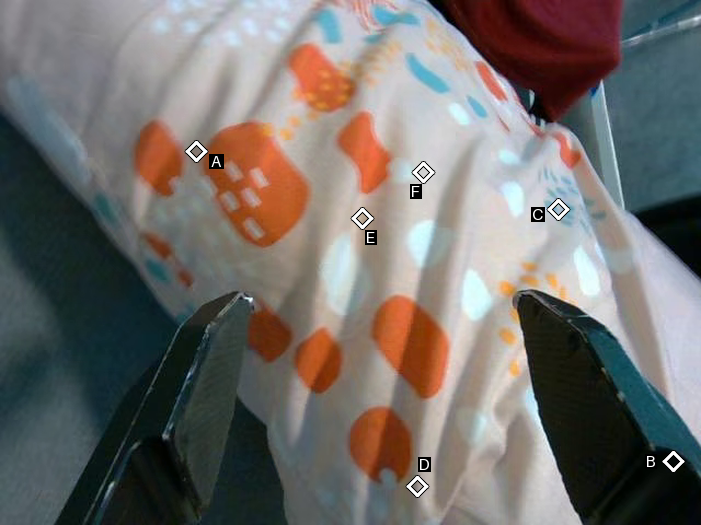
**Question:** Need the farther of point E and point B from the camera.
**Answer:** point E

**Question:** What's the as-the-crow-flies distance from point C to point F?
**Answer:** 8.2 cm

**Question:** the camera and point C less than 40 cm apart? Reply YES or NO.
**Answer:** YES

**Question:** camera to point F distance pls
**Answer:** 17.0 cm

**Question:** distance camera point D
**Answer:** 14.1 cm

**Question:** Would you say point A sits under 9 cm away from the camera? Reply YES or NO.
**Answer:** NO

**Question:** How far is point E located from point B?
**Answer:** 11.3 cm

